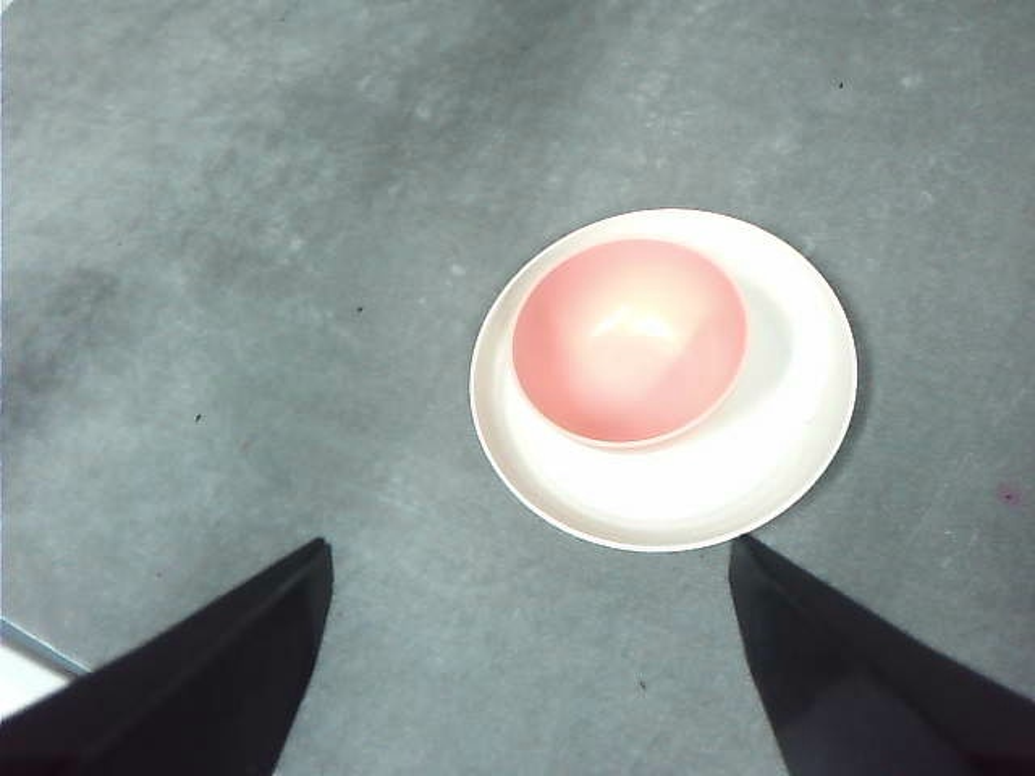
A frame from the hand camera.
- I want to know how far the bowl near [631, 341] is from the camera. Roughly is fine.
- 43 cm
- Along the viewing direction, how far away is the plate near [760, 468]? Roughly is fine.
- 37 cm
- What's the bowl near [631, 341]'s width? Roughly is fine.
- 12 cm
